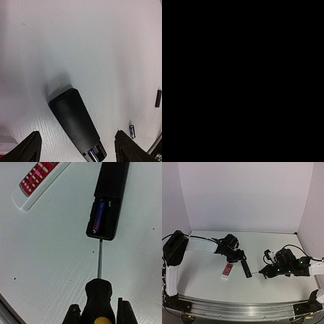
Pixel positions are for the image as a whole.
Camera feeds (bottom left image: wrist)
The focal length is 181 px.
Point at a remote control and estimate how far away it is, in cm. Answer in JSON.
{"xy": [113, 173], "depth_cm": 24.3}
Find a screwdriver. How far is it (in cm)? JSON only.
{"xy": [98, 302], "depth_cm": 9.2}
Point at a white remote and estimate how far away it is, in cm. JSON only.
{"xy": [43, 174], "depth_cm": 28.4}
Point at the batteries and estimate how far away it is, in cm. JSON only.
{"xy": [100, 216], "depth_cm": 23.2}
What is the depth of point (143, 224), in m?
0.221
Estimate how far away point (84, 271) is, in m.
0.232
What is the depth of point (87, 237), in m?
0.244
